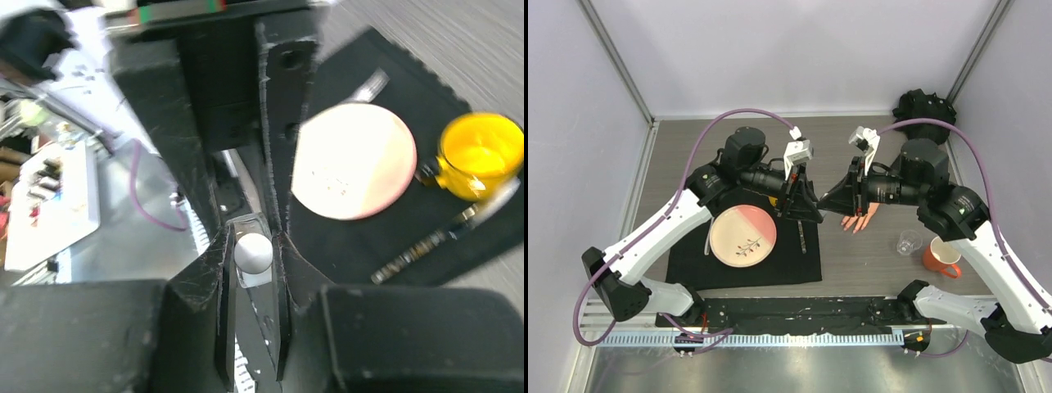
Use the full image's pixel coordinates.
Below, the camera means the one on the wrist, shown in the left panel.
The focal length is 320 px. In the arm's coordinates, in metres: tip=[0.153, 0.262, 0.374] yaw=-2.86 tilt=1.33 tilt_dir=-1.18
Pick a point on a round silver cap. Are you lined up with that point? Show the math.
Round silver cap: at (252, 252)
Spot straight below the gripper: (257, 234)
Offset right in the image ≈ 0.008 m
Offset up in the image ≈ -0.015 m
Image right, in the arm's axes = (cos(yaw), sin(yaw)) = (cos(-2.86), sin(-2.86)) = (-0.961, -0.278)
Image up, in the arm's axes = (-sin(yaw), cos(yaw)) = (0.278, -0.961)
Move = offset right × image right + offset up × image up = 0.008 × (-0.961, -0.278) + (-0.015) × (0.278, -0.961) = (-0.012, 0.012) m
Target = tip + move = (0.153, 0.262) + (-0.012, 0.012) = (0.141, 0.274) m
Length of the move = √((-0.012)² + 0.012²) = 0.017 m
Lined up (within 0.02 m)? 0.017 < 0.02, so yes
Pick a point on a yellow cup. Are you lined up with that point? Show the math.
Yellow cup: at (479, 155)
Spot straight below the gripper: (257, 234)
Offset right in the image ≈ 0.179 m
Offset up in the image ≈ 0.191 m
Image right, in the arm's axes = (cos(yaw), sin(yaw)) = (cos(-2.86), sin(-2.86)) = (-0.961, -0.278)
Image up, in the arm's axes = (-sin(yaw), cos(yaw)) = (0.278, -0.961)
Move = offset right × image right + offset up × image up = 0.179 × (-0.961, -0.278) + 0.191 × (0.278, -0.961) = (-0.119, -0.233) m
Target = tip + move = (0.153, 0.262) + (-0.119, -0.233) = (0.034, 0.029) m
Length of the move = √((-0.119)² + (-0.233)²) = 0.262 m
Lined up (within 0.02 m)? 0.262 ≥ 0.02, so no
